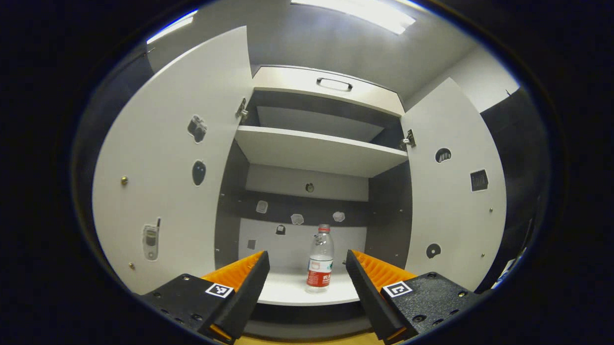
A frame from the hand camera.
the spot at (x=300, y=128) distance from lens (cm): 61.7
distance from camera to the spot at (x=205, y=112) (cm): 19.3
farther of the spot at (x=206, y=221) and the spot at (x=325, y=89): spot at (x=325, y=89)
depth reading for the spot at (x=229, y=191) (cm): 37.4
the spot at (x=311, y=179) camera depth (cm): 57.9
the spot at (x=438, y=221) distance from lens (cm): 24.3
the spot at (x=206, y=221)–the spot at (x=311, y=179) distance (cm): 40.4
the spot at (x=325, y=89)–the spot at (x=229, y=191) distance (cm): 43.4
